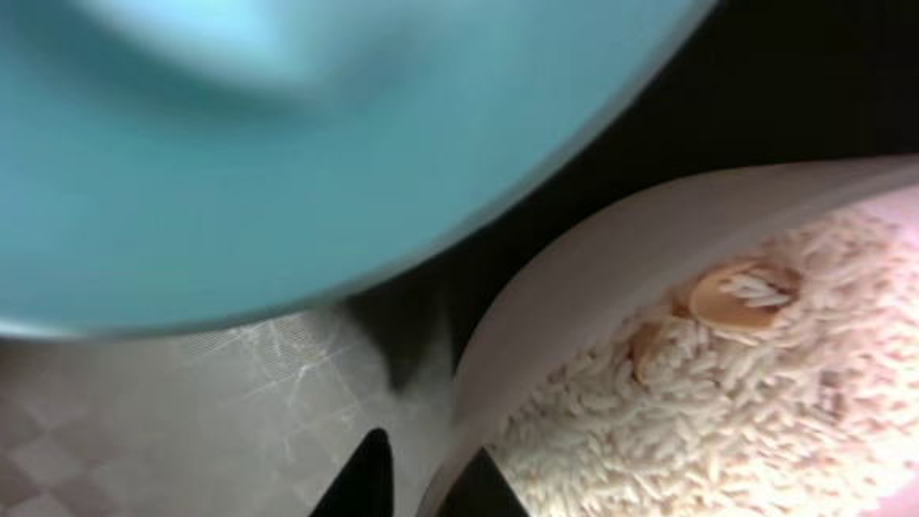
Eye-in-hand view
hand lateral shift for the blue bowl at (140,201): Left: 34 mm
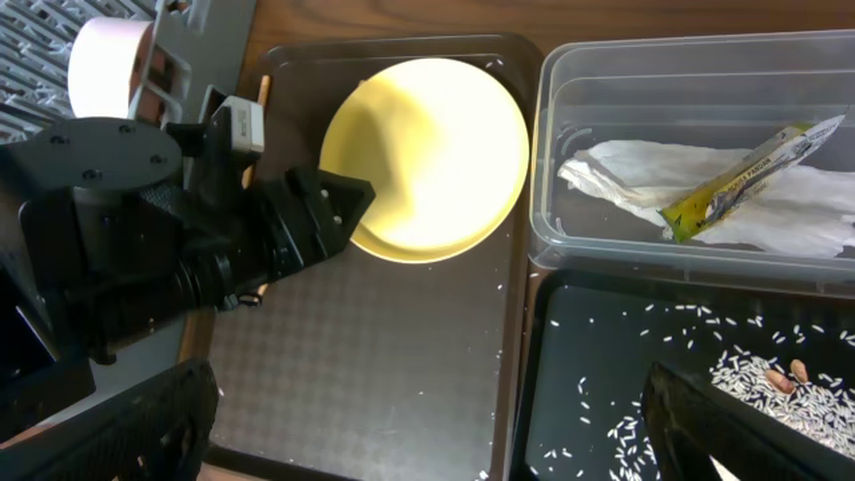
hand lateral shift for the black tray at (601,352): Right: 134 mm
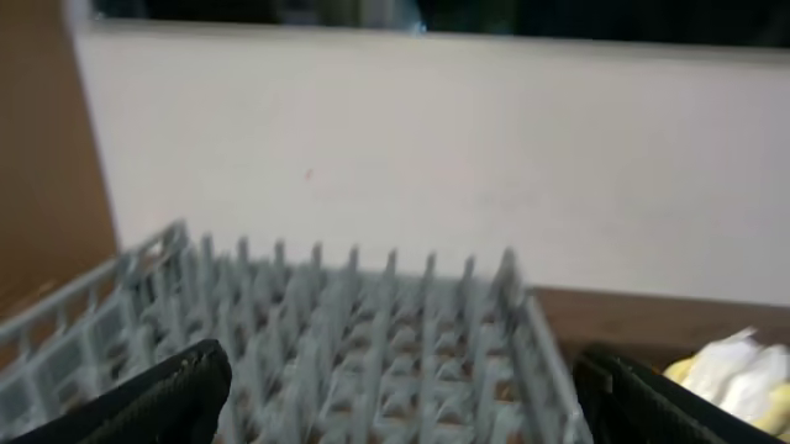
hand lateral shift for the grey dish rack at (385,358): Left: 14 mm
